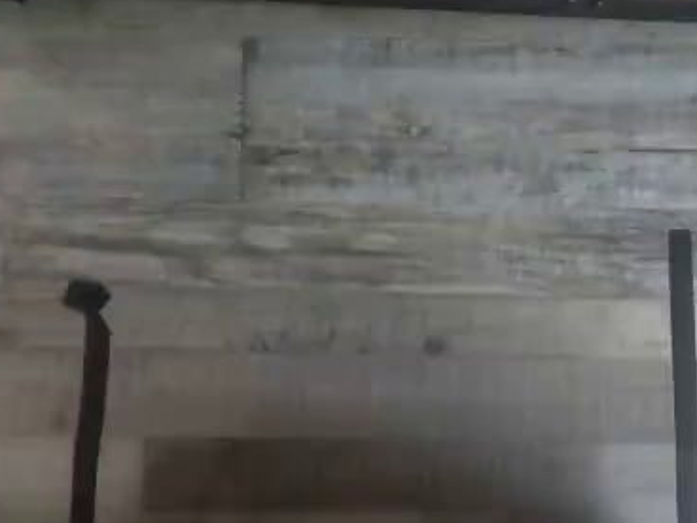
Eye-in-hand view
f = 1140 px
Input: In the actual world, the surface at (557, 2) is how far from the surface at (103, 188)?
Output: About 15 in, straight-line.
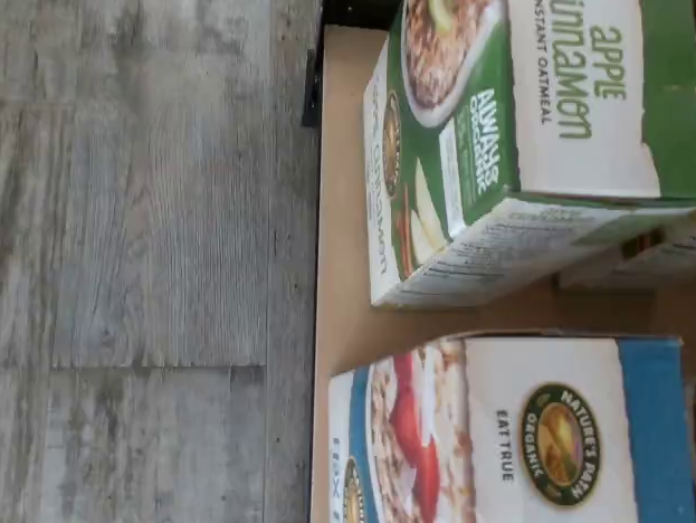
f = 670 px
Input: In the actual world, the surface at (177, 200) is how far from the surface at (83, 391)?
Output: About 5 in, straight-line.
